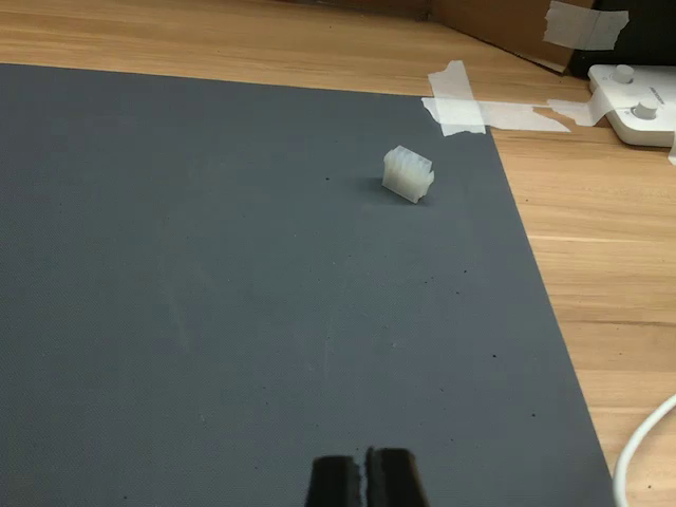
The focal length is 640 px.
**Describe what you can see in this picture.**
A dark grey mat lies on a wooden surface, with a small whitish plastic piece sitting on it and strips of pale tape at one corner. A white device with knobs and a white cable are off to the right, and cardboard stands at the back. The dark tips of a gripper show at the bottom edge.

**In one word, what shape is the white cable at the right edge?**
Curved

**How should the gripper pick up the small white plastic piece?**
Pinch it gently by opposite sides.

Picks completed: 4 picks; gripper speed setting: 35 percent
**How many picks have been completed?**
4 picks have been completed.

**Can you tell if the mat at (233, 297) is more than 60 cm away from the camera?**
No

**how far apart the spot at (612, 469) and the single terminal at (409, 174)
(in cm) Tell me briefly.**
Roughly 18.0 cm in a straight line.

